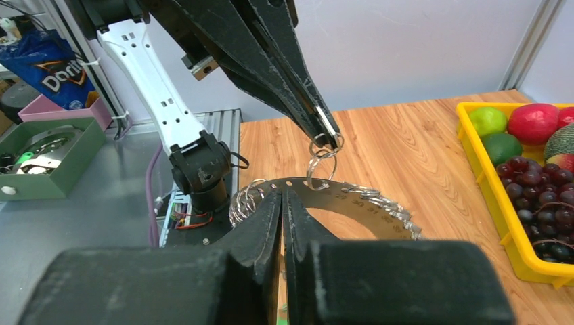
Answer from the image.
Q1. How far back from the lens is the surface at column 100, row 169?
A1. 24.8 inches

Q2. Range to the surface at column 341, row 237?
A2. 3.3 inches

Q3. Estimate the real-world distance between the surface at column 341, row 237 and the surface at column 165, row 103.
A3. 15.6 inches

